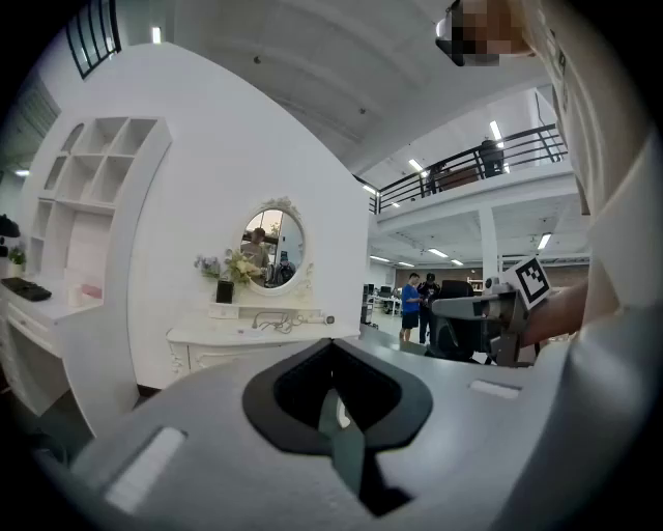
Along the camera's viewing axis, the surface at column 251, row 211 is 0.99 m out.
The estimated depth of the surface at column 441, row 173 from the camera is 2.96 m.
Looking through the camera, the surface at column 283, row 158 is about 1.13 m away.
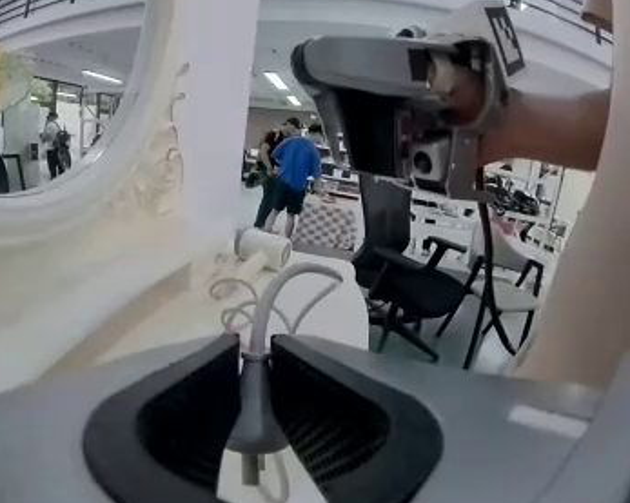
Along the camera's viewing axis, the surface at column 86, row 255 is 0.30 m out.
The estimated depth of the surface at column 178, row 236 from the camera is 0.46 m.
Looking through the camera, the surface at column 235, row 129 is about 0.88 m away.
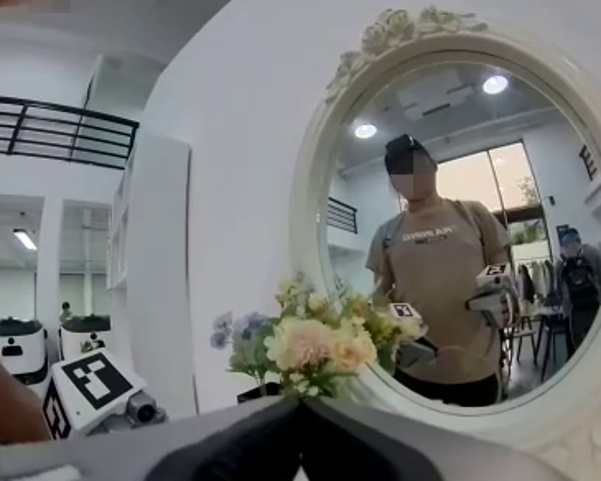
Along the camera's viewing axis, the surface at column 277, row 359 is 0.31 m out.
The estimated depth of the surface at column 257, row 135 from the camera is 0.69 m.
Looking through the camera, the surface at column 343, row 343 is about 0.29 m away.
